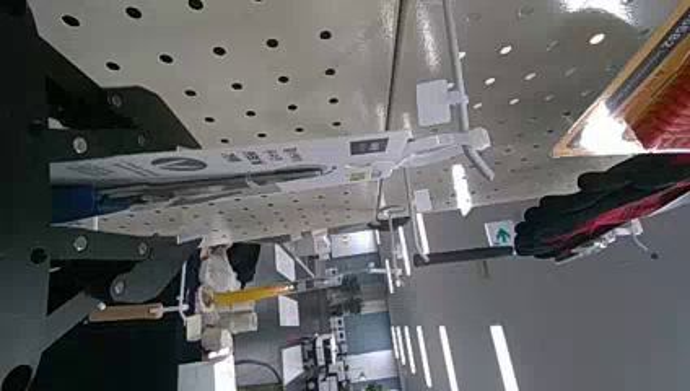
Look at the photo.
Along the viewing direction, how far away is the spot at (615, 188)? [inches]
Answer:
9.9
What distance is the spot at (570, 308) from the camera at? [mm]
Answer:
2133
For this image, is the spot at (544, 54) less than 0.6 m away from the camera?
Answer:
Yes
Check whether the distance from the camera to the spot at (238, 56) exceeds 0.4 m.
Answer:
No
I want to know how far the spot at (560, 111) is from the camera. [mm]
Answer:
297
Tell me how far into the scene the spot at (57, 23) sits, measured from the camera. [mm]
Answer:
162
